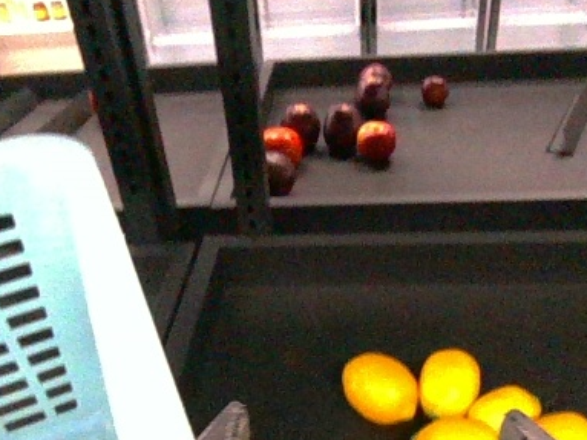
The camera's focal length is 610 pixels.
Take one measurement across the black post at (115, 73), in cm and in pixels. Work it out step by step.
True span ≈ 7.2 cm
Edges: (89, 81), (145, 66)
Span in the image = √((145 − 89)² + (81 − 66)²) = 58 px
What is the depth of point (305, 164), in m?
1.139
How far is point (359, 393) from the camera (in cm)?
64.5
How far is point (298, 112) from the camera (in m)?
1.190
